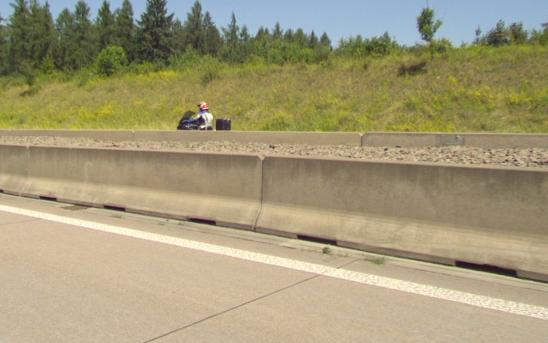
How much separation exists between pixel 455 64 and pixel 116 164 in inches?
1135

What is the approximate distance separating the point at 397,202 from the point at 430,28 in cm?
3003

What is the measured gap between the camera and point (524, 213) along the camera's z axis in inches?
232

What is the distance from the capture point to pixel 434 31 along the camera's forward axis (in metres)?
34.5

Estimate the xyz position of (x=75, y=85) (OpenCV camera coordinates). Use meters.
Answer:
(-21.64, -9.05, 59.89)

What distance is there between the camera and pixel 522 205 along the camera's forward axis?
5857mm

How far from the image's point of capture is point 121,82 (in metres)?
55.2

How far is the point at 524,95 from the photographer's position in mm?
29688

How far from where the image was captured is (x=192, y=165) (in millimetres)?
8605

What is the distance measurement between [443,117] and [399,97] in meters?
3.11

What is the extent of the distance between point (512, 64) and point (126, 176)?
93.0ft

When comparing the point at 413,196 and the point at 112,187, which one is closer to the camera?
the point at 413,196

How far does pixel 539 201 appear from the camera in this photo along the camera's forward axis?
581 cm

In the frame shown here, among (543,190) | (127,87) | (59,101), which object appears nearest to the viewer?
(543,190)

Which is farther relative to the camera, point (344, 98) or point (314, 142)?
point (344, 98)

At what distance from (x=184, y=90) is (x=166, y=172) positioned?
3904 centimetres

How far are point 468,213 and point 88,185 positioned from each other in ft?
21.7

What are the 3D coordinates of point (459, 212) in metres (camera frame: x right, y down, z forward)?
(1.91, 0.40, 6.24)

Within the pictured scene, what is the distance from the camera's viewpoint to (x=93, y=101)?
177 feet

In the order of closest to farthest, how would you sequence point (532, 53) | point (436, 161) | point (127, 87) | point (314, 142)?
point (436, 161) → point (314, 142) → point (532, 53) → point (127, 87)

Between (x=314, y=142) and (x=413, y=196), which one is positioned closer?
(x=413, y=196)

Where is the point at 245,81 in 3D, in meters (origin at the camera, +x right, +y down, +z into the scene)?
(-2.23, -6.80, 43.79)

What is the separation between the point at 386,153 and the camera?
8.31 meters
